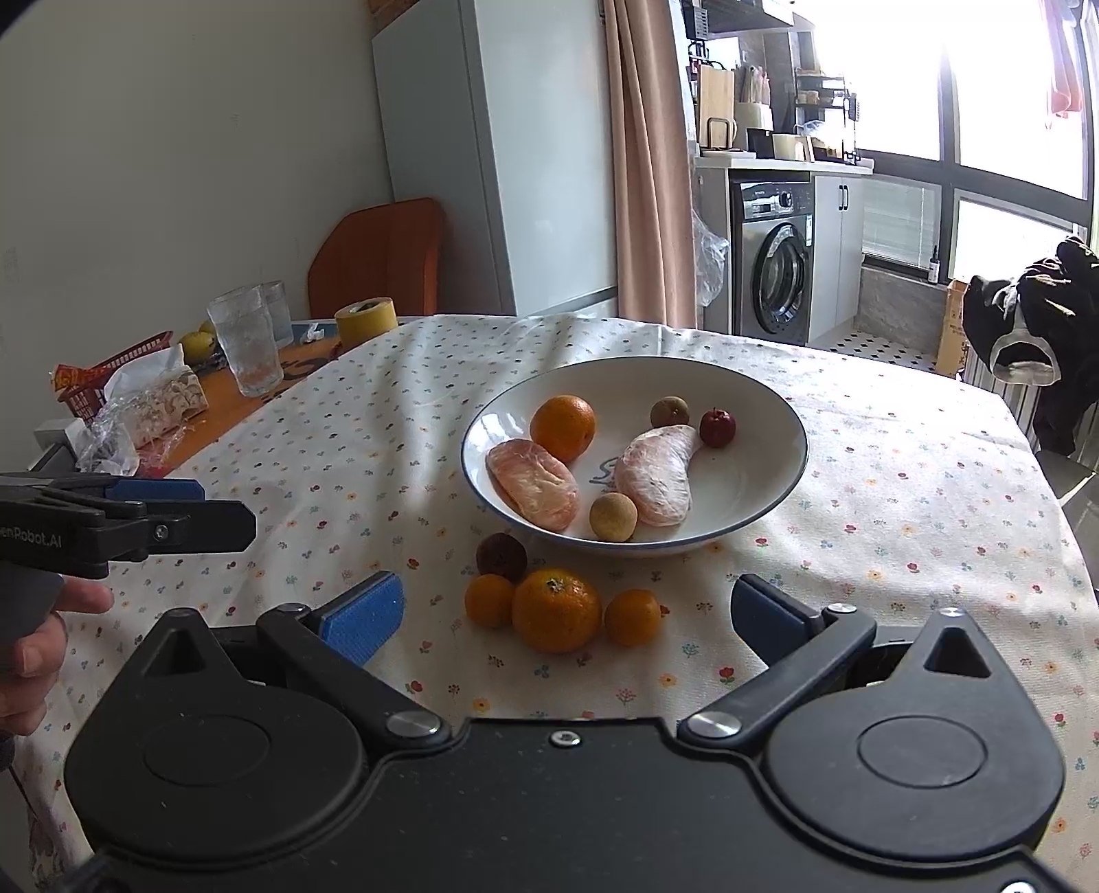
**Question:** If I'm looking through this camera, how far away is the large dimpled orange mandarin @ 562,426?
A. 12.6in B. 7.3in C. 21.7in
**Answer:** A

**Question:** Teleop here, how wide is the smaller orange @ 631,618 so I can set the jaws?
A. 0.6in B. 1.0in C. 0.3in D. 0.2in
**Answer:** B

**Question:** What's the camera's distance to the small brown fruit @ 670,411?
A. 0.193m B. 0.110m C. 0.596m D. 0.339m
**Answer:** D

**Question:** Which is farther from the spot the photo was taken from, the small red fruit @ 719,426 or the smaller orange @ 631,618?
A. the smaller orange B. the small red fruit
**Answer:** B

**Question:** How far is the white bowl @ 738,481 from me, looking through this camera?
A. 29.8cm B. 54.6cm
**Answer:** A

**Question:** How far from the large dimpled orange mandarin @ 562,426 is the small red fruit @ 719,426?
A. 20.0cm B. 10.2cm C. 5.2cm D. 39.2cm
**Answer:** B

